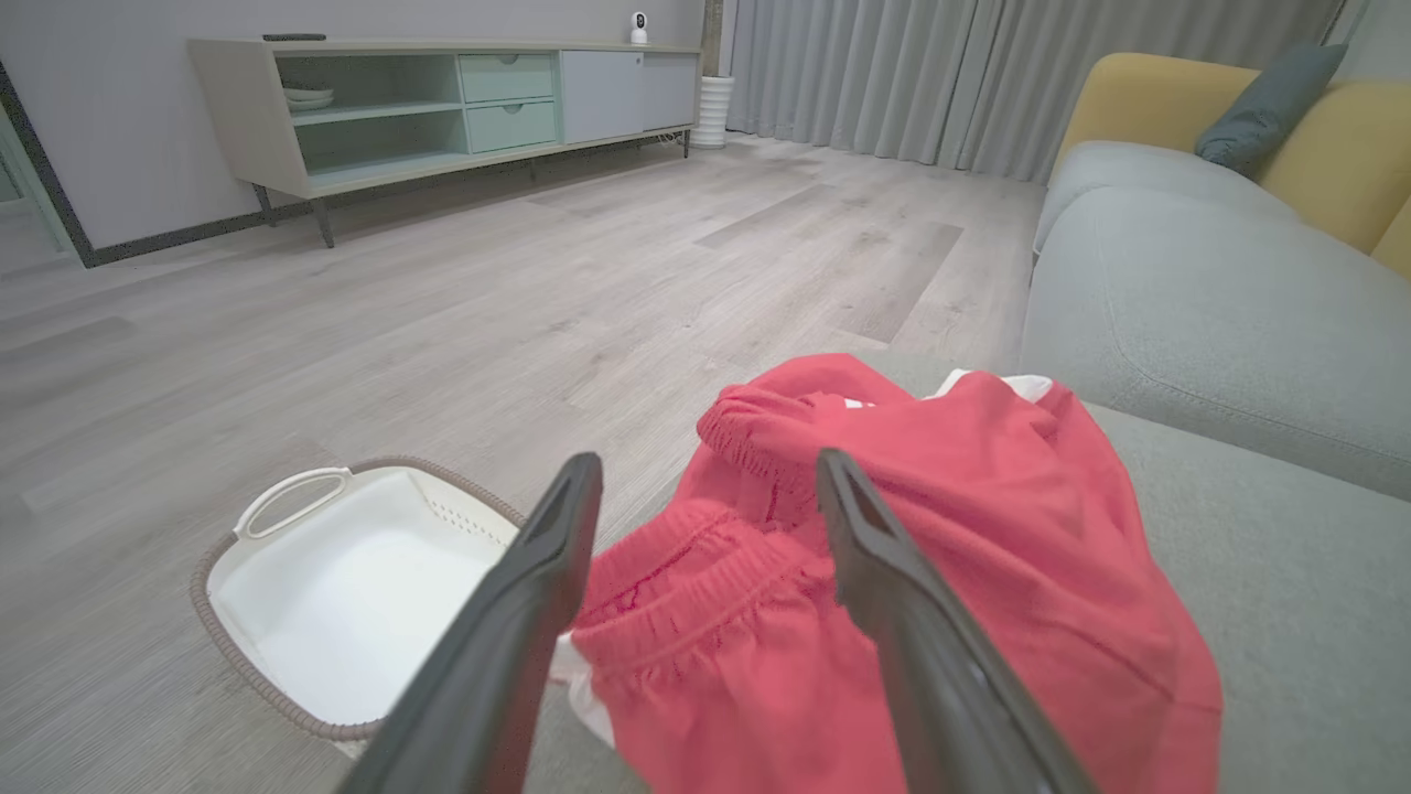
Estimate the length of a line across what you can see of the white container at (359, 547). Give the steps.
True size ≈ 25.3 cm
Edge pixels: (256, 690), (422, 461)
Size in pixels = sqrt((422 - 256)^2 + (690 - 461)^2) = 283 px
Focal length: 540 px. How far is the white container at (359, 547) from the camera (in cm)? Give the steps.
Depth = focal length * true size / size in pixels = 540 * 25.3 / 283 = 48.3 cm
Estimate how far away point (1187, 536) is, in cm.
26.4
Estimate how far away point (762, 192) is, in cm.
237.0
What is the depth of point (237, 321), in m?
1.137
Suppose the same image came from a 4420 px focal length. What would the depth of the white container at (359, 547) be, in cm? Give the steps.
Depth = focal length * true size / size in pixels = 4420 * 25.3 / 283 = 395.1 cm
